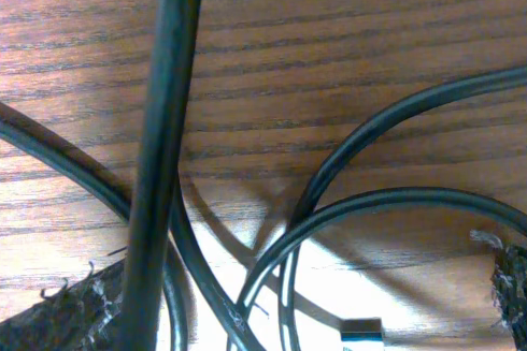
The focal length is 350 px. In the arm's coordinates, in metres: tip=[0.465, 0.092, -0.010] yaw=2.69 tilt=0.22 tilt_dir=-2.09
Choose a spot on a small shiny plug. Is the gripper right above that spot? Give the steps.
Small shiny plug: pixel (364, 334)
Spot straight below the gripper: (315, 279)
Offset right in the image ~ 0.014 m
Offset up in the image ~ -0.018 m
Image right, in the arm's axes = (cos(yaw), sin(yaw)) = (cos(2.69), sin(2.69)) = (-0.900, 0.436)
Image up, in the arm's axes = (-sin(yaw), cos(yaw)) = (-0.436, -0.900)
Move = offset right * image right + offset up * image up = 0.014 * (-0.900, 0.436) + (-0.018) * (-0.436, -0.900) = (-0.005, 0.022) m
New position = tip + move = (0.465, 0.092) + (-0.005, 0.022) = (0.460, 0.114) m
Distance to move = sqrt((-0.005)**2 + 0.022**2) = 0.023 m
Lined up (within 0.02 m)? 0.023 >= 0.02, so no
